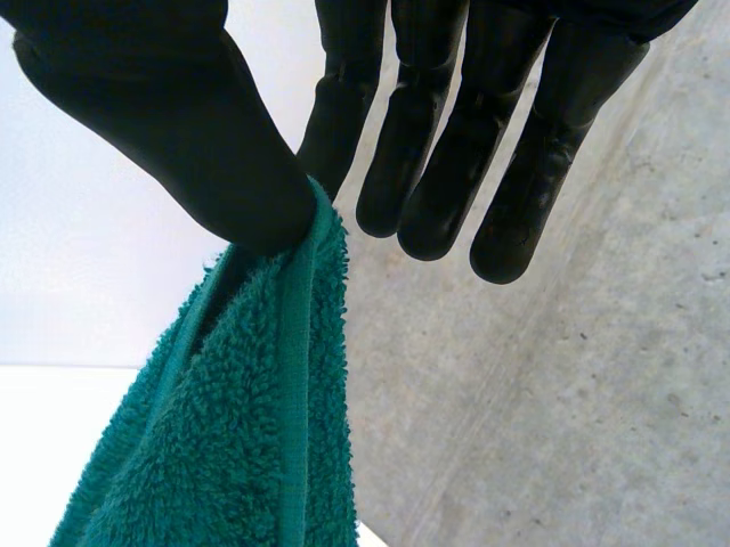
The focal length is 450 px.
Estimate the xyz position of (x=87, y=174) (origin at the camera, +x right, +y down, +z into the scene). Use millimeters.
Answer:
(-400, -139, 651)

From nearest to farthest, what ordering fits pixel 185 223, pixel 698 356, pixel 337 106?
1. pixel 337 106
2. pixel 698 356
3. pixel 185 223

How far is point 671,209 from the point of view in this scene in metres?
0.62

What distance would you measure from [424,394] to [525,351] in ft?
0.56

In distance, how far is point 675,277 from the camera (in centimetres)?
59.6

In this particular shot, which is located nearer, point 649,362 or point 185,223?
point 649,362

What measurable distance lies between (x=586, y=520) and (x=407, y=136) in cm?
64.1

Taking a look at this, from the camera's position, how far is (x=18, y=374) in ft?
2.14

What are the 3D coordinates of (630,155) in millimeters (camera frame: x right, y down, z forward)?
(396, -168, 655)

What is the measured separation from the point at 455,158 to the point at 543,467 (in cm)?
61.9

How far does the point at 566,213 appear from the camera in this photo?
680 mm

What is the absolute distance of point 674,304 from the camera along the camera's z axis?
590mm

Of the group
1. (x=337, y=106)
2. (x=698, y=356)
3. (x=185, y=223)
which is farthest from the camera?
(x=185, y=223)

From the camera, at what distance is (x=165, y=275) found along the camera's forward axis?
819 millimetres

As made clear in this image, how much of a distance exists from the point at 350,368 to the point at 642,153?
568mm

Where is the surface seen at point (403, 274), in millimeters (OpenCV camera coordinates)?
(74, 7, 786)

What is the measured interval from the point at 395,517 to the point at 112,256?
616 millimetres

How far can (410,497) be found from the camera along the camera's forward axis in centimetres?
69.7

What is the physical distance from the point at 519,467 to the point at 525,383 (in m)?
0.12

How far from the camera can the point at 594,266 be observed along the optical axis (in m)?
0.65

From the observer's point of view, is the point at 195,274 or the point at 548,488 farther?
the point at 195,274

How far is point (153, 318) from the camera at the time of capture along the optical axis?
837 millimetres

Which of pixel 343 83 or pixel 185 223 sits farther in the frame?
pixel 185 223
